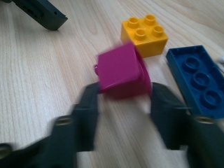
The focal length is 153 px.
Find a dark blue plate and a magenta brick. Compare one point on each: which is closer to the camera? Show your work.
Dark blue plate: at (206, 84), depth ≈ 11.5 cm
Magenta brick: at (122, 71), depth ≈ 8.8 cm
Depths: 8.8 < 11.5
Closer to the camera: magenta brick
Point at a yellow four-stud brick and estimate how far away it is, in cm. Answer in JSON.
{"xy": [144, 34], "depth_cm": 12.4}
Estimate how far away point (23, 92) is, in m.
0.118
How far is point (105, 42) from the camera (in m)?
0.150
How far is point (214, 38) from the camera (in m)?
0.158
